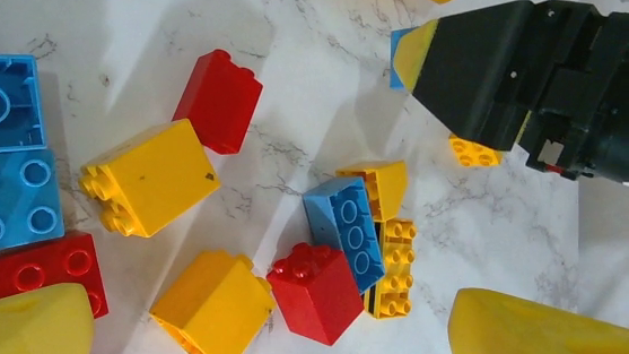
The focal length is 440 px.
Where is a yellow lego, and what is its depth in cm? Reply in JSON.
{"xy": [216, 308], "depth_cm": 18.2}
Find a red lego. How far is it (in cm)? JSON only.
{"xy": [218, 102], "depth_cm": 20.4}
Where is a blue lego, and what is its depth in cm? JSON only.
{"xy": [337, 206], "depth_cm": 24.8}
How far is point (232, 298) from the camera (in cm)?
18.8
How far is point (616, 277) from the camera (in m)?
0.570
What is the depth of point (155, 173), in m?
0.167
